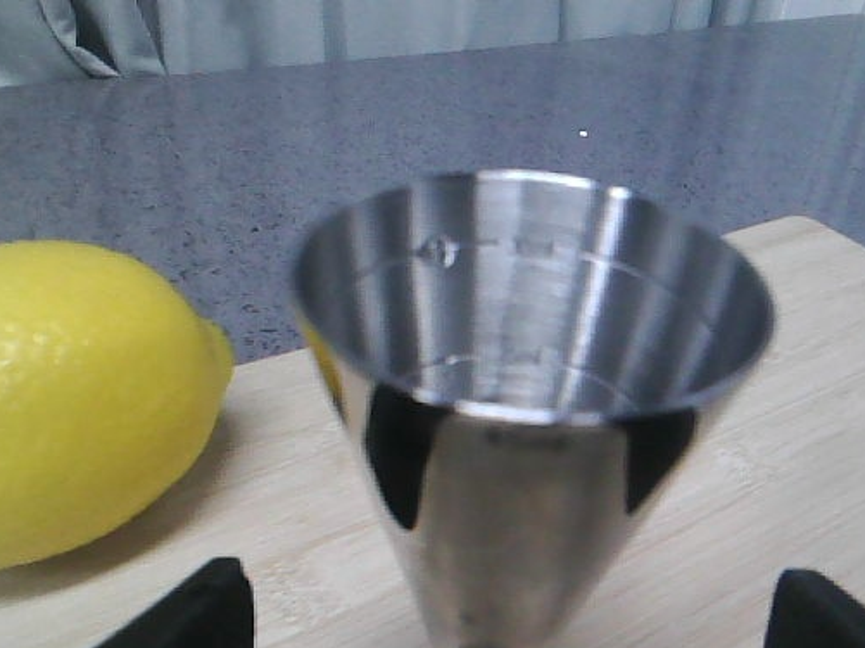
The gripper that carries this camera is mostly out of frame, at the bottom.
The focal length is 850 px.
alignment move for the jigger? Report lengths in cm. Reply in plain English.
Centering the claw on the jigger means moving it 0.2 centimetres right and 3.9 centimetres up.
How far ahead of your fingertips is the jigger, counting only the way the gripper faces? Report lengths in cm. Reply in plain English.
Looking down the gripper's axis, the fingertips are behind the jigger by 0.6 centimetres.
